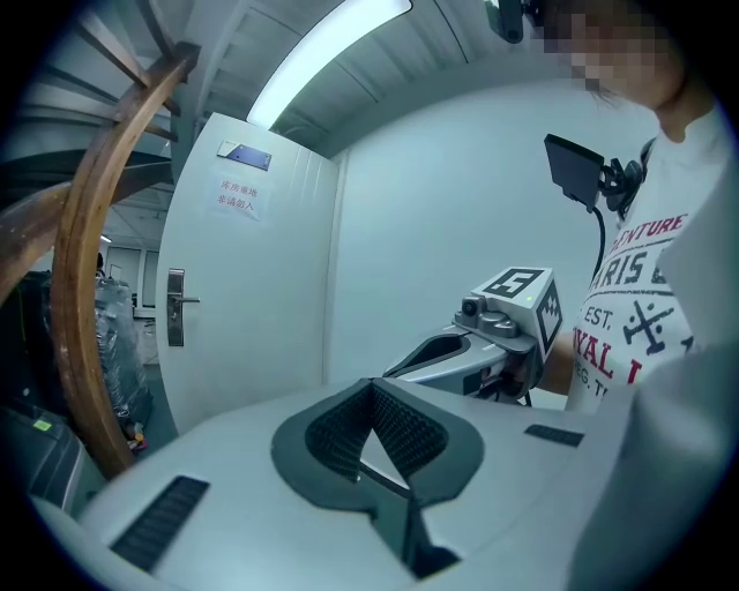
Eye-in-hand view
[INFO] depth at the point at (258,240): 0.774m
[INFO] the white door at (249,241) depth value: 0.750m
[INFO] lens-to-point at (297,194) distance: 0.883m
